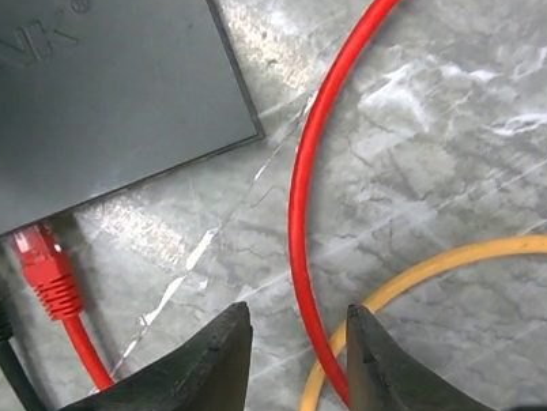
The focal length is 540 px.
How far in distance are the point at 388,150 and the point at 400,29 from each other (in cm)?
4.0

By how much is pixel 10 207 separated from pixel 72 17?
61 mm

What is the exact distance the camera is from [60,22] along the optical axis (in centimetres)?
16.6

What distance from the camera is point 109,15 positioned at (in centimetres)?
16.5

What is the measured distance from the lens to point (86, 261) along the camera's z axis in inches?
7.88

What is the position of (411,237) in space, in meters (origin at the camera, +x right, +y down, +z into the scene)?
(0.050, 0.012, 0.190)

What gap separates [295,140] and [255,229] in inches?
1.36

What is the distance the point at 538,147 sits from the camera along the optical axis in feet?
0.601

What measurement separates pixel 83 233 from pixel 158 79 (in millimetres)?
67

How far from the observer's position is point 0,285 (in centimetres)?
20.3

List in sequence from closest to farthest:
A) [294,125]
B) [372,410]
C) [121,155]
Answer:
[372,410] → [121,155] → [294,125]

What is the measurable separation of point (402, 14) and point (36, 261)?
14.9 centimetres

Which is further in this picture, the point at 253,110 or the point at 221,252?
the point at 221,252

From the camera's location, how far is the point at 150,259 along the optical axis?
198 millimetres

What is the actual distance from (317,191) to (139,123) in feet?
0.209

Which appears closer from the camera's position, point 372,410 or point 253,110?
point 372,410

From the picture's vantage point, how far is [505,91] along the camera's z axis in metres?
0.182

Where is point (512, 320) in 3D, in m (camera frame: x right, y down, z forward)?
(0.089, 0.043, 0.190)

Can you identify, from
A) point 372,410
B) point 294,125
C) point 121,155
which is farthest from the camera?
point 294,125

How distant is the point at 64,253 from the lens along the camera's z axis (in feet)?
0.631

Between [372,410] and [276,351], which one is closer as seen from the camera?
[372,410]

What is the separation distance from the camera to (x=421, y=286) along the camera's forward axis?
19.0 centimetres

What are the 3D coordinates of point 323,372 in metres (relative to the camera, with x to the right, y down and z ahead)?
(0.018, 0.062, 0.193)
